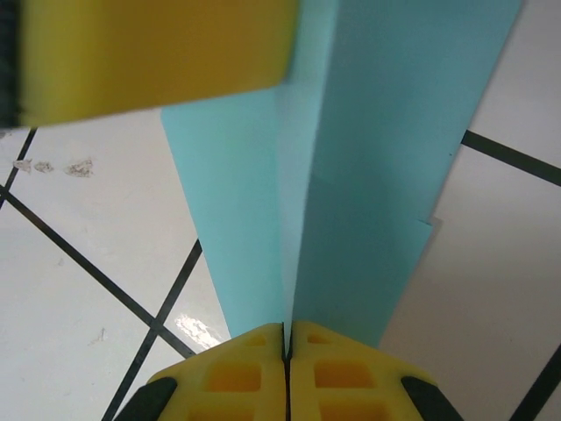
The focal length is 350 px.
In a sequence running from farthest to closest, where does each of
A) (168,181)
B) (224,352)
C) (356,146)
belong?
(168,181), (356,146), (224,352)

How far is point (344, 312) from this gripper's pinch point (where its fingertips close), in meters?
0.018

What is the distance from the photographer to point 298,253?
0.341ft

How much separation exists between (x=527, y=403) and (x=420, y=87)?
0.274 ft

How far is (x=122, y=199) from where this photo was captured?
0.427ft

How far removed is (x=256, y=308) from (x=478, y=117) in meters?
0.084

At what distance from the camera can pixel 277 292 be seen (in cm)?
10.9

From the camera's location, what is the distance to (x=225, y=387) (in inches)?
2.86

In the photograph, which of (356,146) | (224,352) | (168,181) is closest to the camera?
(224,352)

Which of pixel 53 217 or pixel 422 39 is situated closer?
pixel 422 39

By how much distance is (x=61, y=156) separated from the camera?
143 mm

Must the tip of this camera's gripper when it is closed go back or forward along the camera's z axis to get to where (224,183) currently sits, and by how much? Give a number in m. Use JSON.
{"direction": "forward", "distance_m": 0.022}

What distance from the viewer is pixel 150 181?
0.414 ft

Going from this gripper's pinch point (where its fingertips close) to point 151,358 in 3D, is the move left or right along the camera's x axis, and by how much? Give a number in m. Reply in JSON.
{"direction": "left", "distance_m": 0.047}

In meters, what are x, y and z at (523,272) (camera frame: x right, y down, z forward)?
(0.061, 0.014, 0.085)

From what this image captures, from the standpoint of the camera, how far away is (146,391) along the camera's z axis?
0.199 feet

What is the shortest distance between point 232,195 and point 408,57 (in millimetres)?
66

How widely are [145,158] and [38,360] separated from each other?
9.3cm

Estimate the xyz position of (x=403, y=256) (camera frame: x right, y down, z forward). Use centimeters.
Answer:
(3.4, 1.1, 9.4)

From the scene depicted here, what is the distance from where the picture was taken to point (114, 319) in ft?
0.417

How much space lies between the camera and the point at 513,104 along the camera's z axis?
89mm

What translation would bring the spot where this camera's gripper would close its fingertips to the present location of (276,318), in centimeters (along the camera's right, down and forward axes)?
(-0.3, -0.2, 1.5)

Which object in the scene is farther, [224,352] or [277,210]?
[277,210]

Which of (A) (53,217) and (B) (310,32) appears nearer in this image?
(B) (310,32)

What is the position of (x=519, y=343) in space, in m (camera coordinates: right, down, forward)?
(0.059, 0.032, 0.084)

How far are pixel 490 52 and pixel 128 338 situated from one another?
5.70 inches

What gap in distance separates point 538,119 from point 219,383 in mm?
99
